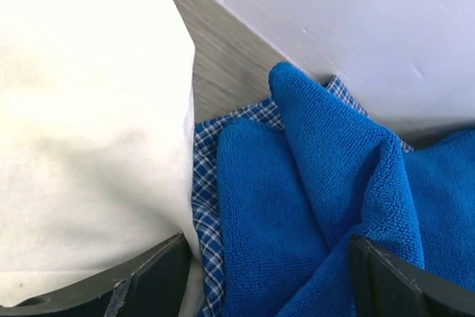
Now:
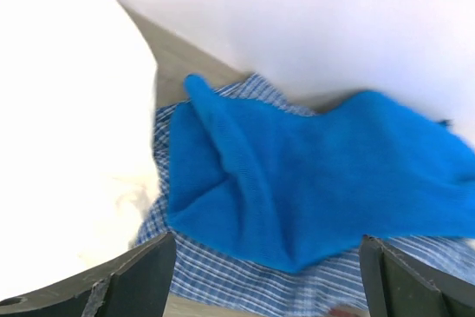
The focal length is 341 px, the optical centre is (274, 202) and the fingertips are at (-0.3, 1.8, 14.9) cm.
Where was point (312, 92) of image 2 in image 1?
[409, 114]
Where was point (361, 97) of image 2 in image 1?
out of view
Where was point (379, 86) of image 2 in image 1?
out of view
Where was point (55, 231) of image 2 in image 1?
out of view
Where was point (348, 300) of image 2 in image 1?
out of view
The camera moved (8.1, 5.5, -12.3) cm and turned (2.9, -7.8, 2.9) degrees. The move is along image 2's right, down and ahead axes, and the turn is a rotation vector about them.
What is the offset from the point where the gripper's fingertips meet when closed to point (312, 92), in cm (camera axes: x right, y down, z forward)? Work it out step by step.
Same point in image 1: (409, 114)
Lens distortion: small
Corrected for the turn = (409, 114) rotated by (-2.9, 7.8, -2.9) degrees = (459, 119)
Parallax in x = 459 - 312 = 147 px
Pixels from centre = 459 - 274 = 185 px
Depth = (focal length * move right - pixels from centre * move ahead) / parallax = (341 * 8.1 - 185 * (-12.3)) / 147 = (2762.1 - (-2275.5)) / 147 = 5037.6 / 147 = 34.3 cm
Right of the camera: about 3.9 cm
Down from the camera: about -11.2 cm
Offset = (right, down, depth) - fingertips = (3.9, -11.2, 34.3) - (-0.3, 1.8, 14.9) = (4.2, -13.0, 19.4) cm
Between the fingers? no
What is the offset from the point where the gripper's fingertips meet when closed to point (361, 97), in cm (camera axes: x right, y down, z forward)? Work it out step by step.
Same point in image 1: out of view, so can't triangulate
Estimated depth: about 30.7 cm
Right of the camera = (x - centre x) * depth / focal length = (361 - 274) * 30.7 / 341 = 7.8 cm
Down from the camera = (y - centre y) * depth / focal length = (97 - 202) * 30.7 / 341 = -9.5 cm
Offset = (right, down, depth) - fingertips = (7.8, -9.5, 30.7) - (-0.3, 1.8, 14.9) = (8.1, -11.3, 15.8) cm
Between the fingers? no
